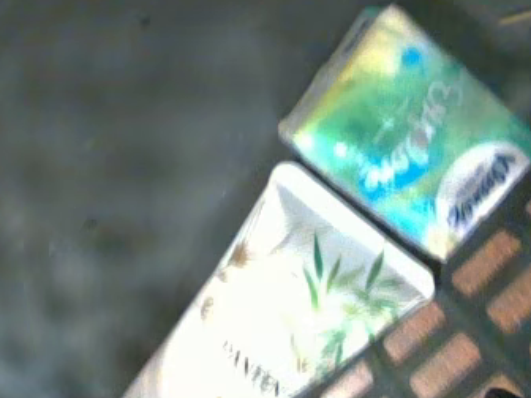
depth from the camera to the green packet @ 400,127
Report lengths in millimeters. 163mm.
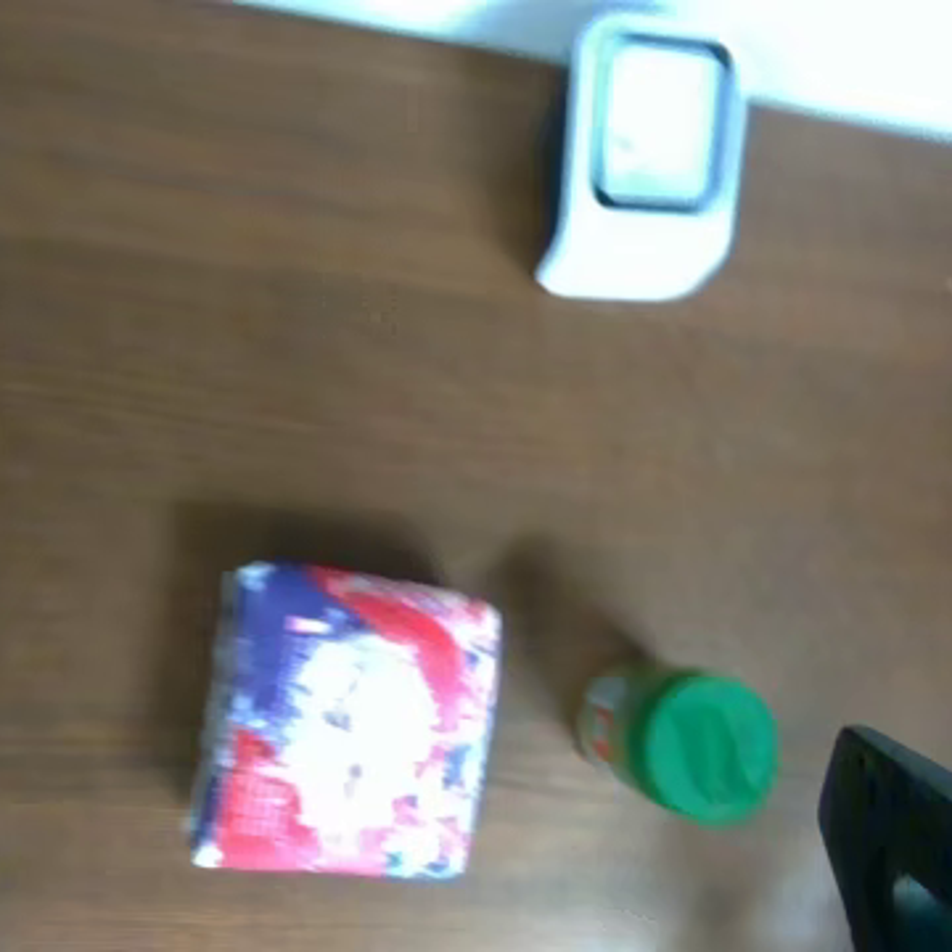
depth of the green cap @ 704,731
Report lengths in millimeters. 388mm.
